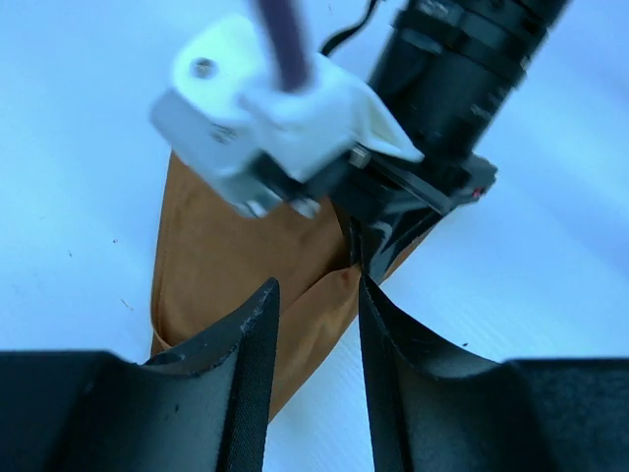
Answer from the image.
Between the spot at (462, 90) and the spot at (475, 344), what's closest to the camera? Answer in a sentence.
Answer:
The spot at (462, 90) and the spot at (475, 344) differ in depth, and the closer of them is the spot at (462, 90).
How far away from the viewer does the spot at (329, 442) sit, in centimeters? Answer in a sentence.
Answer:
The estimated depth of the spot at (329, 442) from the camera is 22.9 cm.
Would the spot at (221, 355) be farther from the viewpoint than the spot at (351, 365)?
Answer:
No.
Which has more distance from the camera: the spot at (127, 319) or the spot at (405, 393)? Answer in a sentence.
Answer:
Looking at the spot at (405, 393) and the spot at (127, 319), the one further back is the spot at (127, 319).
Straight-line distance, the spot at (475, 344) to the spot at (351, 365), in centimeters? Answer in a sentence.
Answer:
Measured in 3D, the distance from the spot at (475, 344) to the spot at (351, 365) is 8.6 cm.
